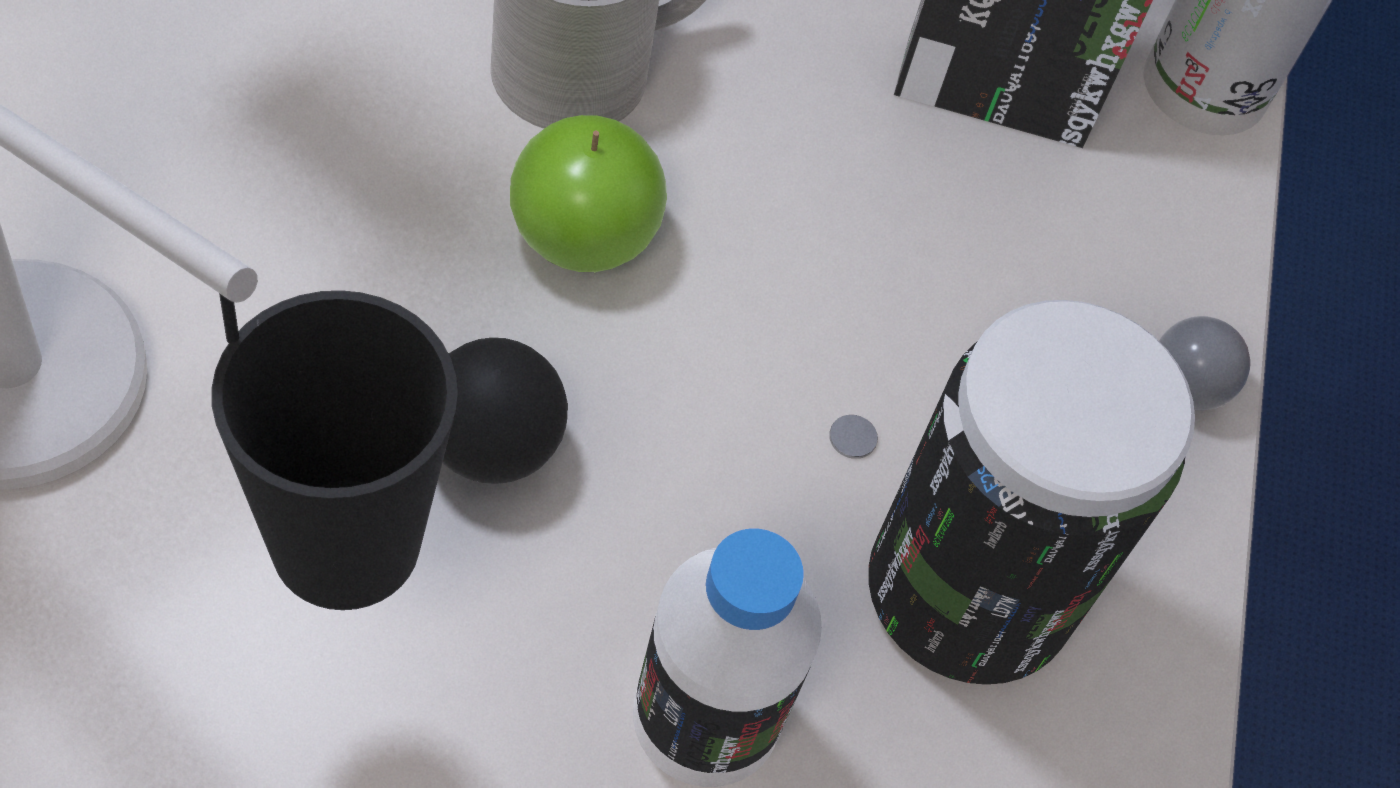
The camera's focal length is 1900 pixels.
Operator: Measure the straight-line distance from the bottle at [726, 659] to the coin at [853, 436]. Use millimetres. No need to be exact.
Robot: 186 millimeters.
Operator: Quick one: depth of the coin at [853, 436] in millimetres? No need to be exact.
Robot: 784 millimeters.
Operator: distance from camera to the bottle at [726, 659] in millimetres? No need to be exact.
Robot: 620 millimeters.
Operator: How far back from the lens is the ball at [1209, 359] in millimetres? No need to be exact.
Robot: 784 millimeters.
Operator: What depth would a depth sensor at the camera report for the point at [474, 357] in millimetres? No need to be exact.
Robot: 719 millimeters.
